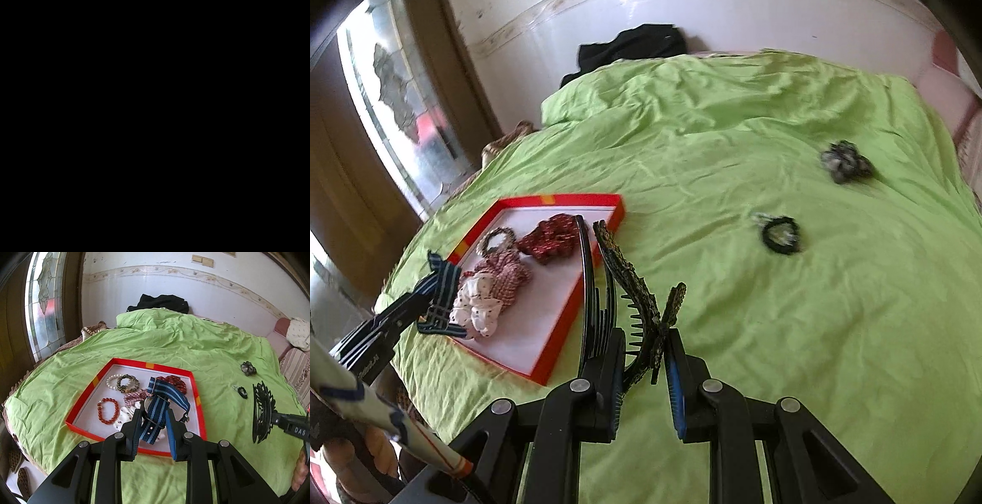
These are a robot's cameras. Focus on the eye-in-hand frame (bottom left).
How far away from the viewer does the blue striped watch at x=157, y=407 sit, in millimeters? 128 millimeters
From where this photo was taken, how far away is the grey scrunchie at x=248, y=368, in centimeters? 47.2 centimeters
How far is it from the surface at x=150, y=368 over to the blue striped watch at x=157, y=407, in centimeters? 26.8 centimeters
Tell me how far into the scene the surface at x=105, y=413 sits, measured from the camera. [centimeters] 23.5 centimeters
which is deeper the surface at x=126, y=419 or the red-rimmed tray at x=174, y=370 the red-rimmed tray at x=174, y=370
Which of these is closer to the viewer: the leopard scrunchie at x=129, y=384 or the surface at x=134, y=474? the surface at x=134, y=474
